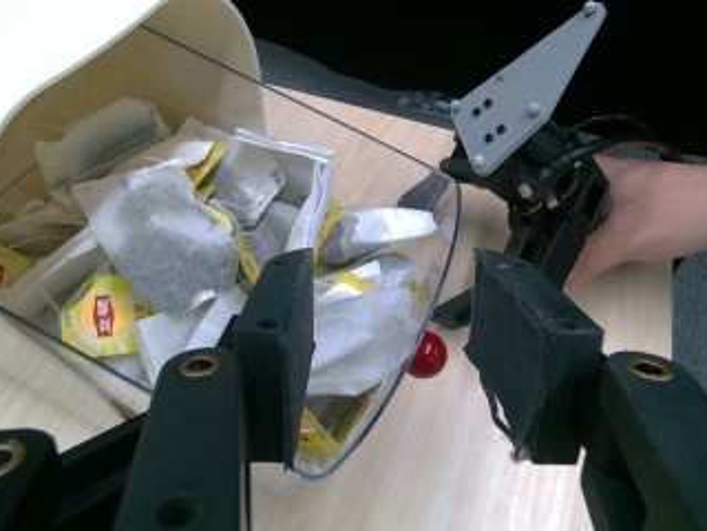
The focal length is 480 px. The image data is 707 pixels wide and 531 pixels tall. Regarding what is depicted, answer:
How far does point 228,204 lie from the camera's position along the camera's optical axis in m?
0.202

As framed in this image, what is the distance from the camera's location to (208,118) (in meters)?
0.220

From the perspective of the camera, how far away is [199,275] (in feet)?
0.555

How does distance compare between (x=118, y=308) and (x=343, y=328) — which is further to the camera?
(x=118, y=308)

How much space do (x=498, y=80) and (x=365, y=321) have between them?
0.174m

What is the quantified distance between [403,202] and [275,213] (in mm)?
58

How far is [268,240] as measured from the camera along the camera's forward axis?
0.209 m

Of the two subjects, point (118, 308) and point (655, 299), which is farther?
point (655, 299)

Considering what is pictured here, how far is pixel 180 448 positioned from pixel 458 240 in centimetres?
32.5

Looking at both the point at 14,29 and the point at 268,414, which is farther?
the point at 14,29

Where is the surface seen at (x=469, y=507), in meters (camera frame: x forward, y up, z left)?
(0.253, -0.128, -0.061)

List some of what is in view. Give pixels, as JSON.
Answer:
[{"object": "small red knob", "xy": [427, 355]}]

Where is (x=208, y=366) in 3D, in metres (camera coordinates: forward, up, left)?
(0.073, -0.015, 0.022)

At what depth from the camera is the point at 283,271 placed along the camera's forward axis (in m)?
0.099

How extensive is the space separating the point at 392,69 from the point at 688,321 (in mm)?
968

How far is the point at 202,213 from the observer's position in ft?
0.579

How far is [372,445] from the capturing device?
0.889ft

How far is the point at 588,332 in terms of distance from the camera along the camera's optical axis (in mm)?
74
